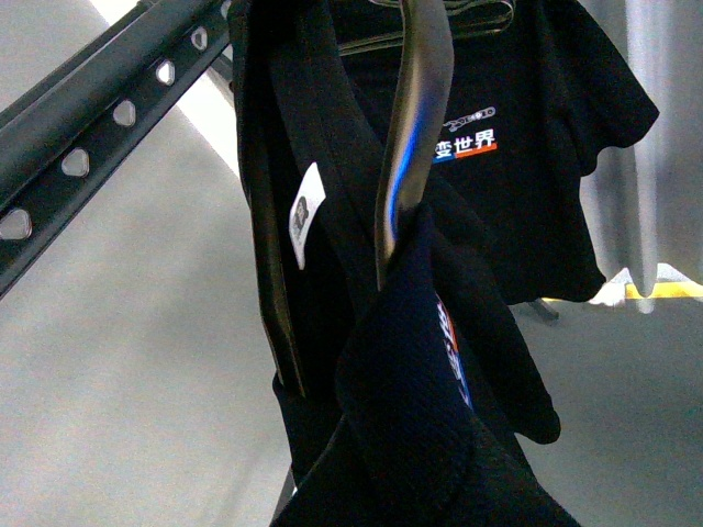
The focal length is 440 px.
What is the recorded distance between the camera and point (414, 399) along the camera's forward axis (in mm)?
68

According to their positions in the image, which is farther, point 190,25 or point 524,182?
point 524,182

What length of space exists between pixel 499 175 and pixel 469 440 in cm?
80.1

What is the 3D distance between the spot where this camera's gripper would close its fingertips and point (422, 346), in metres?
0.032

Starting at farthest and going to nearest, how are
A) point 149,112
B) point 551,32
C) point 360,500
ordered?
point 551,32 → point 149,112 → point 360,500

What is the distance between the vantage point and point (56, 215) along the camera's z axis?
0.262 metres

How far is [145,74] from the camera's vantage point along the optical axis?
31.4cm

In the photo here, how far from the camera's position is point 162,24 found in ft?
1.041

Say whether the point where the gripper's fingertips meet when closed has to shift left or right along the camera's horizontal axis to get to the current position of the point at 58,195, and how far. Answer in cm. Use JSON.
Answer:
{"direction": "left", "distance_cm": 18.6}

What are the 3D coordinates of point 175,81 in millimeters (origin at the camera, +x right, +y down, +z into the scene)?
(-136, -146, 338)

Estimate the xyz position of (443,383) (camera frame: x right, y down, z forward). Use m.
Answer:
(0.015, 0.018, 0.070)

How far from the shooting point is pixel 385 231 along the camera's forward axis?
81 mm

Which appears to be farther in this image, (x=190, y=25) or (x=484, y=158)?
(x=484, y=158)

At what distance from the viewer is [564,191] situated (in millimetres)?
766

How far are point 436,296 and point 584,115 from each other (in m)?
0.751

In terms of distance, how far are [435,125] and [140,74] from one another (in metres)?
0.303

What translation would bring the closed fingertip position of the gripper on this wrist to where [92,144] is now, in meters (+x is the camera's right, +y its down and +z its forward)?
(-0.176, -0.103, 0.180)

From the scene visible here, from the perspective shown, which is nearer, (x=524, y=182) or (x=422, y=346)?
(x=422, y=346)

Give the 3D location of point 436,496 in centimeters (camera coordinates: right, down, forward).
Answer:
(1.2, 3.1, 6.0)

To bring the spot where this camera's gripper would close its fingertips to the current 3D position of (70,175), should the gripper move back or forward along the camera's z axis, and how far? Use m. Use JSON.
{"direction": "forward", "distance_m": 0.169}

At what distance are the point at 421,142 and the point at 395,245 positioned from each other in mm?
20

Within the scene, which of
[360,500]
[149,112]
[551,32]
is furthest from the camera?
[551,32]

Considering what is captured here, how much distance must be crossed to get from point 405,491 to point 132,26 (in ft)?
1.140

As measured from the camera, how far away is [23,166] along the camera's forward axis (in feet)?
0.785

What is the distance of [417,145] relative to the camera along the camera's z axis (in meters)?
0.082

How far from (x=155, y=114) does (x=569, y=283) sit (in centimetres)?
96.7

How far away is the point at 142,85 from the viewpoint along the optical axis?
1.026 feet
